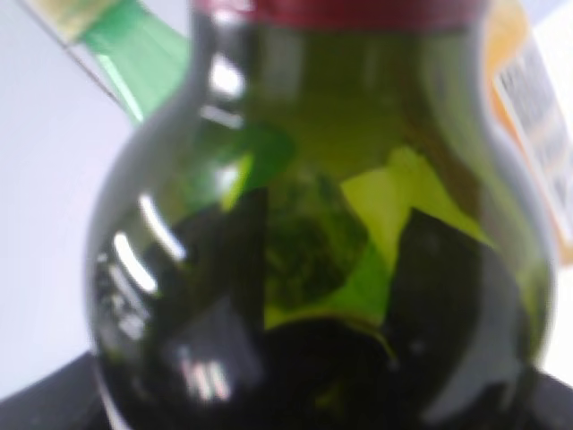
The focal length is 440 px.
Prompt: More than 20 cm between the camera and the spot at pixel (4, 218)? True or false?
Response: True.

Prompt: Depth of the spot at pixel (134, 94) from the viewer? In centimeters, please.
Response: 34.9 cm.

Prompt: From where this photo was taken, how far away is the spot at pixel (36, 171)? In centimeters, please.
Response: 39.5 cm.

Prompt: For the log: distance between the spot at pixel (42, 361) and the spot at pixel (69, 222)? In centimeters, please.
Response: 17.9 cm.

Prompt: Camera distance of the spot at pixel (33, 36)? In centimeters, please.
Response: 35.9 cm.

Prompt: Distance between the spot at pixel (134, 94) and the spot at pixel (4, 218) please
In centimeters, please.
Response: 18.0 cm.

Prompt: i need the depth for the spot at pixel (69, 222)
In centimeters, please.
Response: 42.3 cm.

